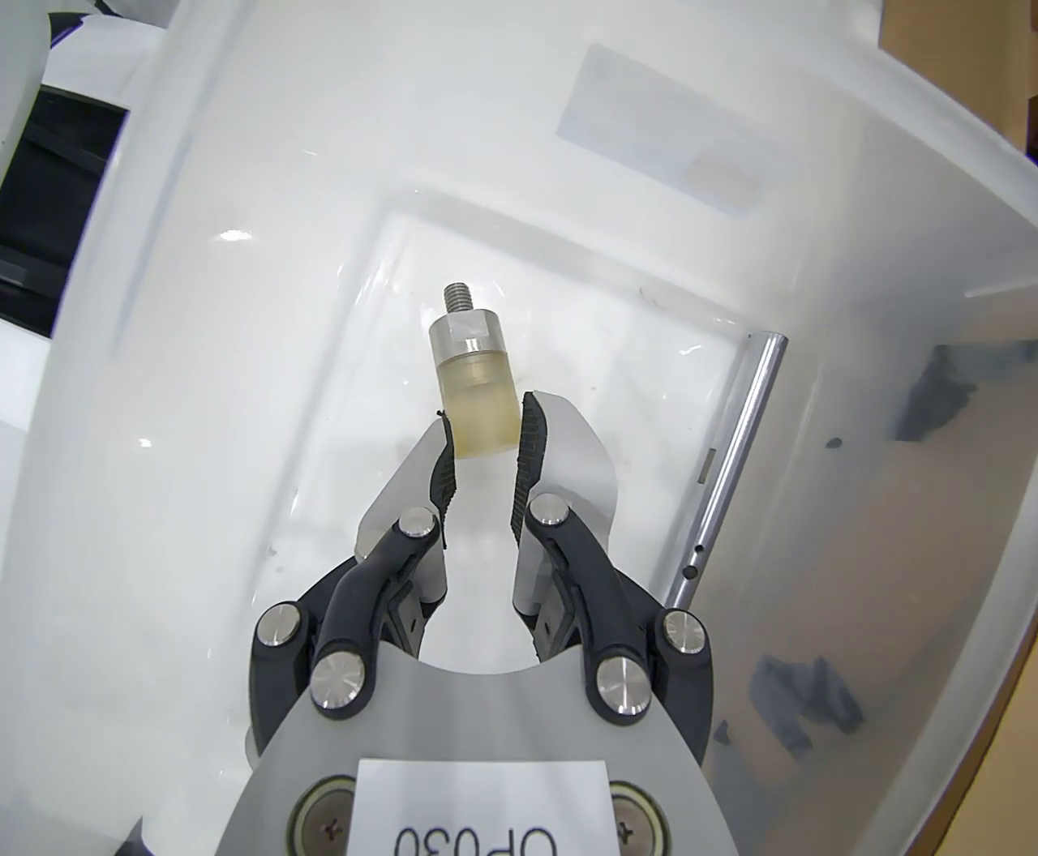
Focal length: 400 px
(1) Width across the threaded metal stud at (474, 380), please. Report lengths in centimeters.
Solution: About 2 cm.
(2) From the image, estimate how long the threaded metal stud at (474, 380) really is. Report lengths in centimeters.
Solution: It measures roughly 6 cm.
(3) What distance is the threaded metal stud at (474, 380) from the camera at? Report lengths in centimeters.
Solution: Depth: 12 cm.
